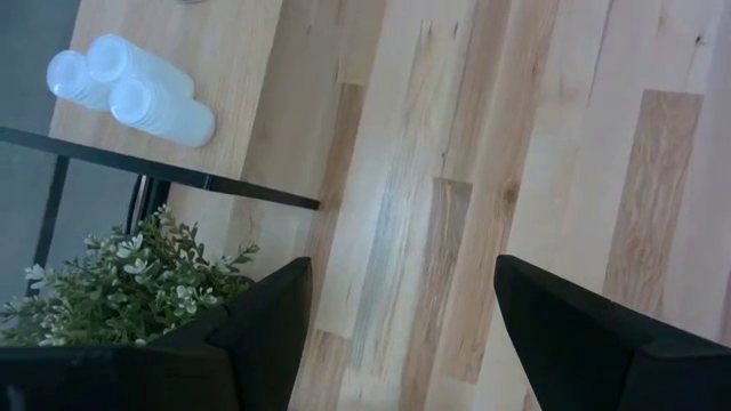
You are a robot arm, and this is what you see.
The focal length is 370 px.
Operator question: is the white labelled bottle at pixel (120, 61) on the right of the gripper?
no

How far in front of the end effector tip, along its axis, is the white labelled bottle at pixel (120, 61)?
Looks like 15cm.

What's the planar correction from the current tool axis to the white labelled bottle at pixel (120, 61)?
Go 16cm to the left and 6cm up.

